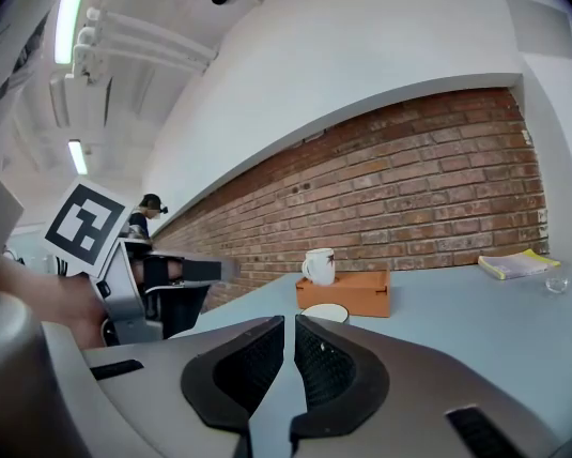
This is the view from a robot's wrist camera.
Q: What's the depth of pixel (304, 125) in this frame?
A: ~24.6 inches
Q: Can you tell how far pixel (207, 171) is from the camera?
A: ~43.7 inches
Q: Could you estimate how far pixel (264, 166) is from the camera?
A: ~37.3 inches
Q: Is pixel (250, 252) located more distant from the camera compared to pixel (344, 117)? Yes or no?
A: Yes
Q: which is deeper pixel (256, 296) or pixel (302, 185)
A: Pixel (302, 185)
